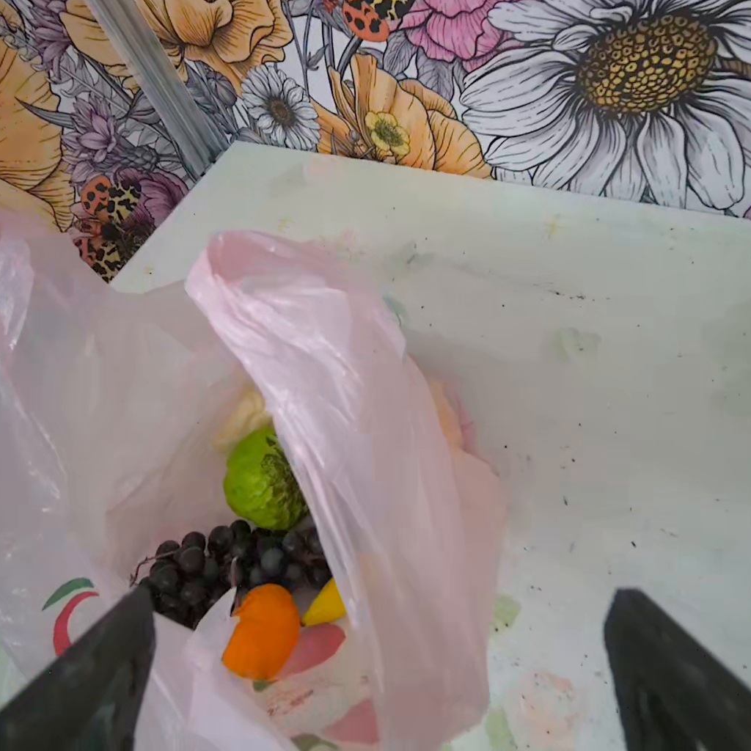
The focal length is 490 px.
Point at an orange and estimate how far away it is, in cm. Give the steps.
Pixel: (270, 624)
Endpoints: (238, 625), (296, 642)
Size in pixels = sqrt((296 - 238)^2 + (642 - 625)^2) = 60 px
True size ≈ 4.0 cm
Distance = focal length * true size / size in pixels = 490 * 4.0 / 60 = 32.7 cm
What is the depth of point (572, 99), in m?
0.459
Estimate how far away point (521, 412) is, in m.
0.414
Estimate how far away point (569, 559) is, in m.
0.346
